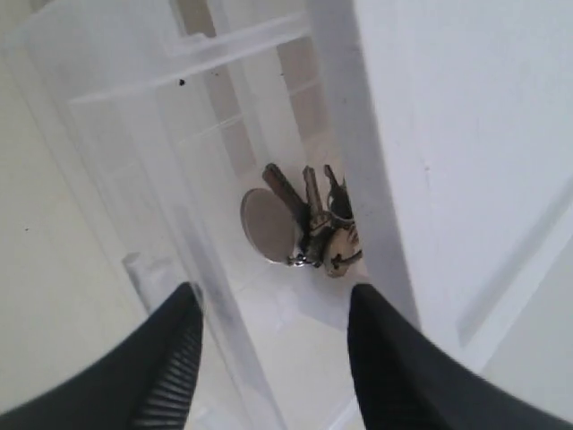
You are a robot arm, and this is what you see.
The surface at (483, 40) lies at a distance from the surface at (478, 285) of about 10 centimeters.
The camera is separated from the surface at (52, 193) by 28 centimeters.
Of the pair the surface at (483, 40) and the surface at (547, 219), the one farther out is the surface at (547, 219).
